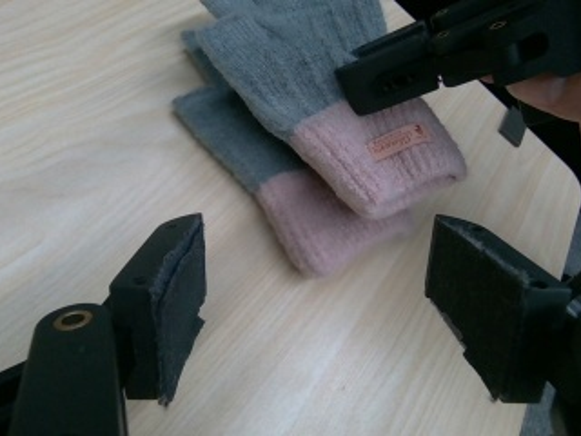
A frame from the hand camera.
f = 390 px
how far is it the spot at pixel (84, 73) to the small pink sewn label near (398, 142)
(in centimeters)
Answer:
about 15.5 centimeters
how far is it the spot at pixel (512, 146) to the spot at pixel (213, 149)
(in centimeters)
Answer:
about 25.8 centimeters
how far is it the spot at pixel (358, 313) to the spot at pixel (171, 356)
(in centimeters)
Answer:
about 13.6 centimeters
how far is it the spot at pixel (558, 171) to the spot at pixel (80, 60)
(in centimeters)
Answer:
about 36.5 centimeters
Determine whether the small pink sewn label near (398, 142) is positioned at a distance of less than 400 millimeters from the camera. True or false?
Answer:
true
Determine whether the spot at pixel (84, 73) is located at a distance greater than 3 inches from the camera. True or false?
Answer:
true
